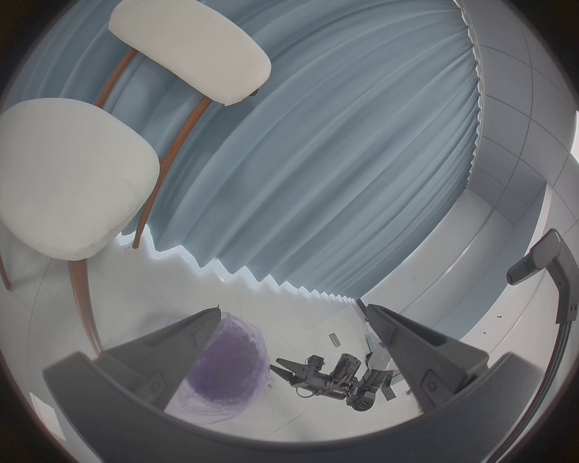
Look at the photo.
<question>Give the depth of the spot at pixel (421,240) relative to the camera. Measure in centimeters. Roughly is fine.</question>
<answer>197 centimeters</answer>
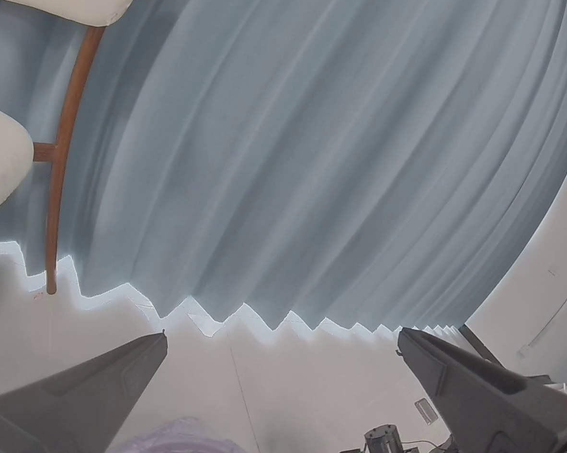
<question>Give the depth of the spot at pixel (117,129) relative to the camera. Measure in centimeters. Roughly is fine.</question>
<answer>37 centimeters</answer>
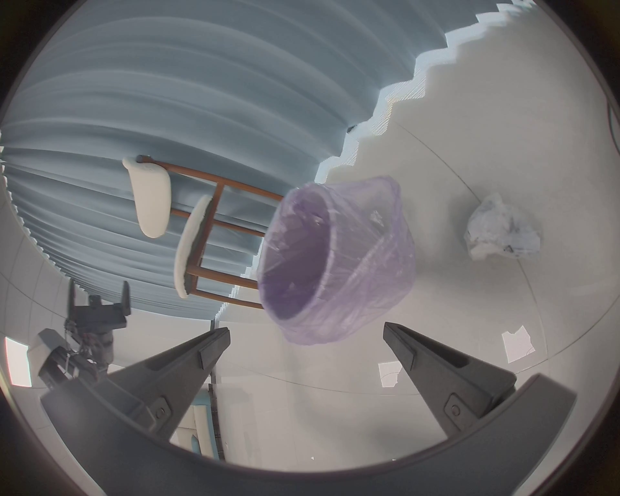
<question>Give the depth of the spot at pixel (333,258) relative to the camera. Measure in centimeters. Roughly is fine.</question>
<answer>17 centimeters</answer>
